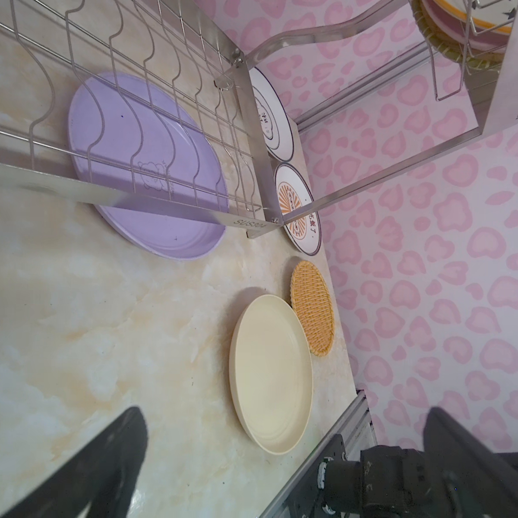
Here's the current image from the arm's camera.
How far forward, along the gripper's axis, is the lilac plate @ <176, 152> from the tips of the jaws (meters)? 0.319 m
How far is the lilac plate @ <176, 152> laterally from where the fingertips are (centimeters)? 12.7 cm left
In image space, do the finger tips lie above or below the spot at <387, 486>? above
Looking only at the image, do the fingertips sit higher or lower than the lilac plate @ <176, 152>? lower
